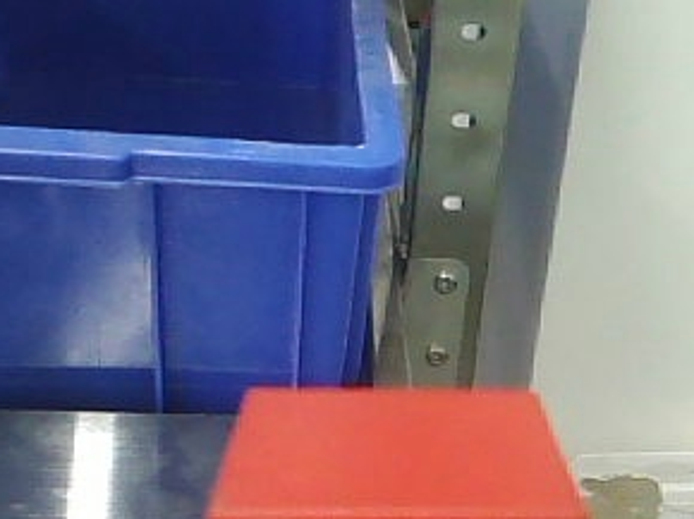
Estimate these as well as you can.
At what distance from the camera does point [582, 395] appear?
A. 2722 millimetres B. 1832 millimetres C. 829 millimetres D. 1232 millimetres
C

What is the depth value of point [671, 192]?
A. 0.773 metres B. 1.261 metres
A

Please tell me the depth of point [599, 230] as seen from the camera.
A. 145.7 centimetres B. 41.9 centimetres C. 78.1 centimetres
C

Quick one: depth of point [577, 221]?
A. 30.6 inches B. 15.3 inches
A

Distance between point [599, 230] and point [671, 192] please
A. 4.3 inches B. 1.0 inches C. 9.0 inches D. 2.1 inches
D

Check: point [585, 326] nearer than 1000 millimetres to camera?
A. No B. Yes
B

